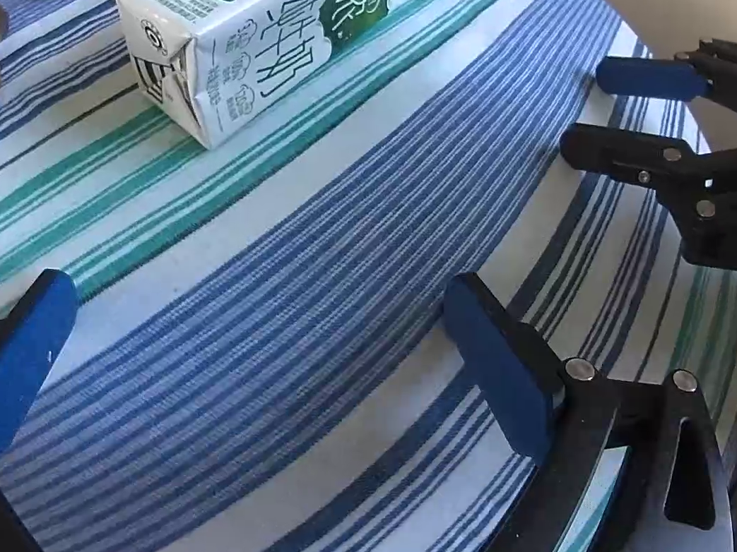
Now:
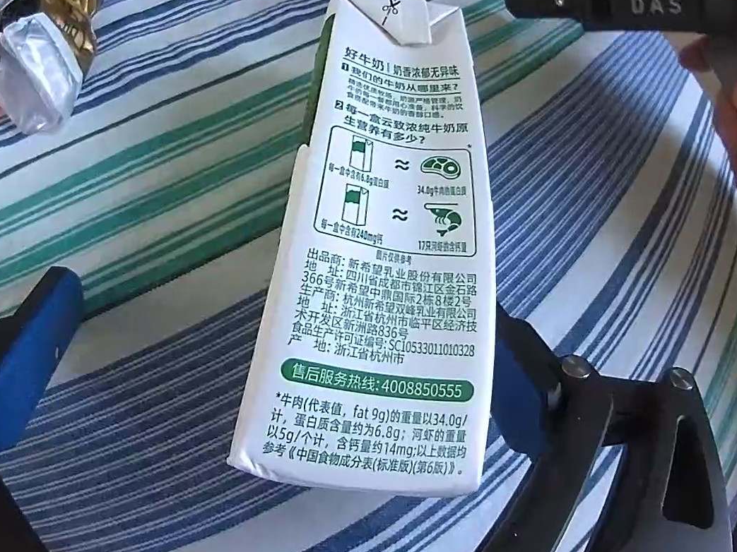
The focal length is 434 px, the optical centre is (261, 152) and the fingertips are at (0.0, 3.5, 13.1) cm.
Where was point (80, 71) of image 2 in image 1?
out of view
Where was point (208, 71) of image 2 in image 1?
[108, 87]
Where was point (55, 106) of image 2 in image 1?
out of view
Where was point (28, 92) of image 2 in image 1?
out of view
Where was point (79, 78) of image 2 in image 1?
out of view
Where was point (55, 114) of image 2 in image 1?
out of view
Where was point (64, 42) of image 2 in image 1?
out of view
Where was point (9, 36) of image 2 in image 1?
out of view
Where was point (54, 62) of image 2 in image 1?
out of view
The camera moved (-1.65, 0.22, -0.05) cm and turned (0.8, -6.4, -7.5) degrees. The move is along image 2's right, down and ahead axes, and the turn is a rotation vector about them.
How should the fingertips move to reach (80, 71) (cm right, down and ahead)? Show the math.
Match in image 1: out of view, so can't triangulate
Depth by eye ~ 14.4 cm
Right of the camera ~ -6.4 cm
Down from the camera ~ -2.9 cm
Offset = (right, down, depth) - fingertips = (-6.4, -2.9, 14.4) - (0.0, 3.5, 13.1) = (-6.4, -6.4, 1.3) cm
Between the fingers? no
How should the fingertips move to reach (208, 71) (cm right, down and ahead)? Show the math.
Match in image 1: (108, 87)
Lens distortion: too large to triangulate
Depth by eye ~ 16.1 cm
Right of the camera = (x - centre x) * depth / focal length = (208 - 261) * 16.1 / 434 = -2.0 cm
Down from the camera = (y - centre y) * depth / focal length = (71 - 152) * 16.1 / 434 = -3.0 cm
Offset = (right, down, depth) - fingertips = (-2.0, -3.0, 16.1) - (0.0, 3.5, 13.1) = (-2.0, -6.5, 3.0) cm
Between the fingers? no
